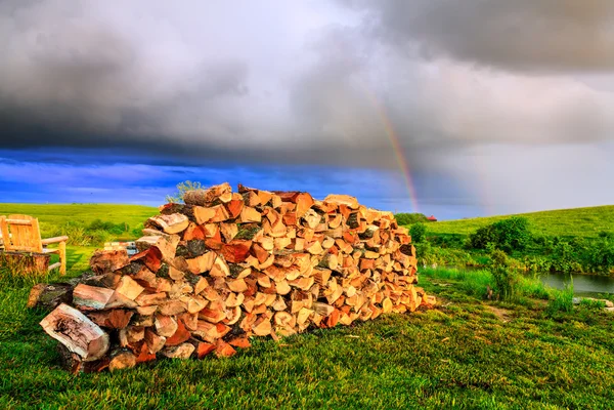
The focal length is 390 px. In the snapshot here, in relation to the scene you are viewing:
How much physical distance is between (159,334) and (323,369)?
2.09m

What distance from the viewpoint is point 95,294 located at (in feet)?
14.4

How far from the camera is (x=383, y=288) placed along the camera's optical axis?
8867 mm

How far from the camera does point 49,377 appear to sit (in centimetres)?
387

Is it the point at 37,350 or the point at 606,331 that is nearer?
the point at 37,350

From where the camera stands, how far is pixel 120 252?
4.91m

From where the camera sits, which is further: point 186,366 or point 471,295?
point 471,295

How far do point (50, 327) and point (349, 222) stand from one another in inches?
211

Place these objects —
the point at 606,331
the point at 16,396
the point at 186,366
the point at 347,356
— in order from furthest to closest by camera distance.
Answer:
the point at 606,331 > the point at 347,356 > the point at 186,366 > the point at 16,396

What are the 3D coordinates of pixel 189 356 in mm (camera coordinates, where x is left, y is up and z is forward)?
(1494, -1924, 4953)

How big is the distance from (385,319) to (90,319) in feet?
18.6

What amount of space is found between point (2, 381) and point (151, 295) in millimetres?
1560

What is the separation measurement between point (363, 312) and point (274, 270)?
2822 mm

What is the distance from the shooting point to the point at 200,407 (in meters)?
3.53

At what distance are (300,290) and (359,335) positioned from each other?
130cm

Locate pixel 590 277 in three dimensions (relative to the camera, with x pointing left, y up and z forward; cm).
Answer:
(-1624, -413, 2222)

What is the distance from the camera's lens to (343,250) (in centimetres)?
761

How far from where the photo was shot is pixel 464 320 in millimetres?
8703

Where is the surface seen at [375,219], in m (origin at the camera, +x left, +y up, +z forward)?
(-1.54, -0.34, 8.80)

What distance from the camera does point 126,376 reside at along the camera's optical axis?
4059mm

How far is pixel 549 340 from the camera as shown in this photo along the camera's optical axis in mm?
7574

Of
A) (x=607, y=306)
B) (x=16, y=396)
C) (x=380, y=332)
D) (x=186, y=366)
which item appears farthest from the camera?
(x=607, y=306)

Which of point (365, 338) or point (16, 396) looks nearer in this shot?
point (16, 396)
